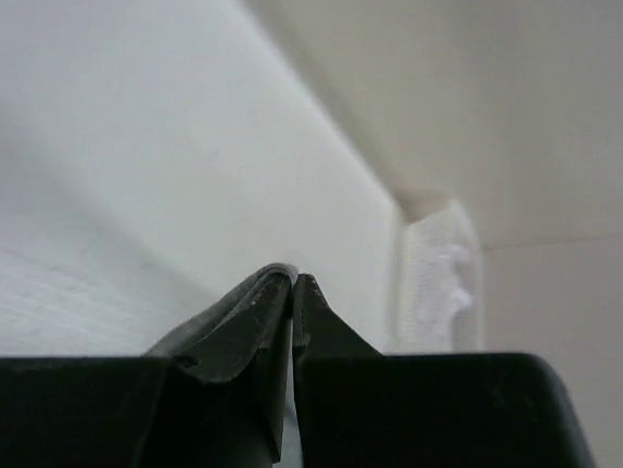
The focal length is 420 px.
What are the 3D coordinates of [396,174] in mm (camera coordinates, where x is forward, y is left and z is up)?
(826, -165, 116)

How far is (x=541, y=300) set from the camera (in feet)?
2.958

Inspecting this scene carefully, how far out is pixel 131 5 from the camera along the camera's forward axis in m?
0.394

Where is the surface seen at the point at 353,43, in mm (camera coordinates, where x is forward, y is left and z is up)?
(583, -58, 262)

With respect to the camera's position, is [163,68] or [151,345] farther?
[163,68]

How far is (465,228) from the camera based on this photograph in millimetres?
921

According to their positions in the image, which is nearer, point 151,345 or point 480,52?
point 151,345

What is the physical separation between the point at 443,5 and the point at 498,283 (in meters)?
0.660

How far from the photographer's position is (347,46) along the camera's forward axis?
0.586 m

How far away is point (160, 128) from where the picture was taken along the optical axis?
404mm

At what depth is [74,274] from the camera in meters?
0.319

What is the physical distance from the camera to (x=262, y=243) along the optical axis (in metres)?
0.506

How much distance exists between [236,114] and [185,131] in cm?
8.7

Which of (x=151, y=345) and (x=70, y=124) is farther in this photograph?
(x=151, y=345)

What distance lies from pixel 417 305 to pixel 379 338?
0.150 metres

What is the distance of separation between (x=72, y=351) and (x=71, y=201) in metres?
0.114

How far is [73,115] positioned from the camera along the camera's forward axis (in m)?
0.334

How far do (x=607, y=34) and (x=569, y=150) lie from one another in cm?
21.8

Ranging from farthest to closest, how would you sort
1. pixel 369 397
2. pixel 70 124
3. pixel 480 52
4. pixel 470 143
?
pixel 470 143 > pixel 480 52 > pixel 70 124 > pixel 369 397

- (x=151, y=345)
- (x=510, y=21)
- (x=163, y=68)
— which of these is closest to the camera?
(x=151, y=345)

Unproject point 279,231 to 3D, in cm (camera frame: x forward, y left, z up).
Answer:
(53.6, 4.1, 0.3)

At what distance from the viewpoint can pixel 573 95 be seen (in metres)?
0.592

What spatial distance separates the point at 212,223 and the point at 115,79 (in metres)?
0.161
